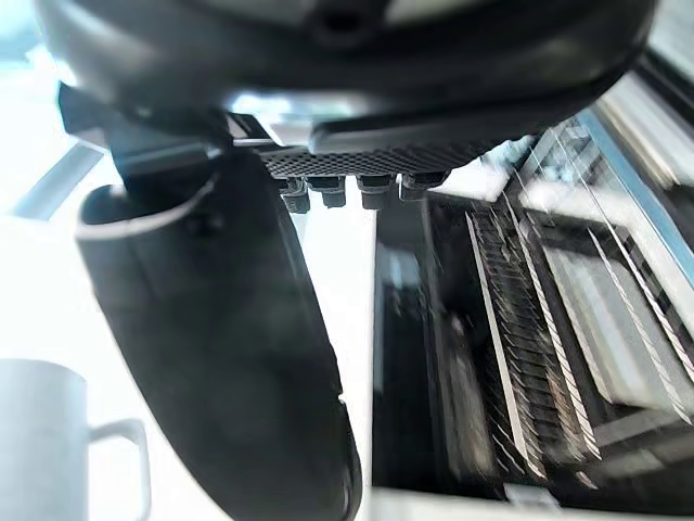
Of the rack at pixel column 521, row 327 and the point at column 195, row 452, the lower depth value goes to the point at column 195, row 452.
Seen from the camera, of the point at column 473, row 212 and the point at column 153, row 53 the further one is the point at column 473, row 212.
As the crow flies, the point at column 142, row 261 to the rack at pixel column 521, row 327 is 24.3 in.
The point at column 290, row 30 and the point at column 473, row 212 are 30.1 in apart.
